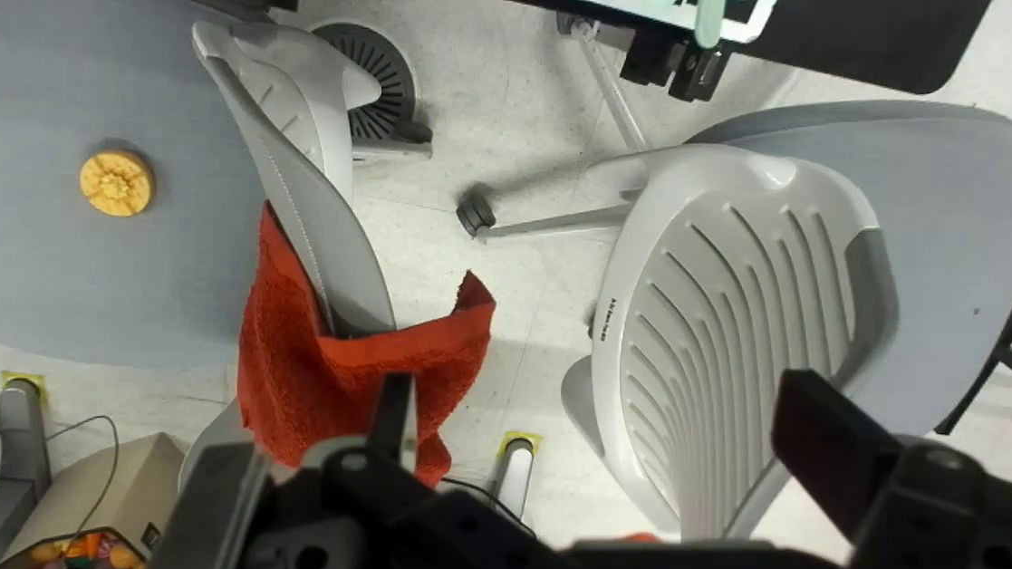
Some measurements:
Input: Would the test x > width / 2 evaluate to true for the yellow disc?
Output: No.
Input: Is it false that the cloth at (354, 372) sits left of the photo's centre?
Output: No.
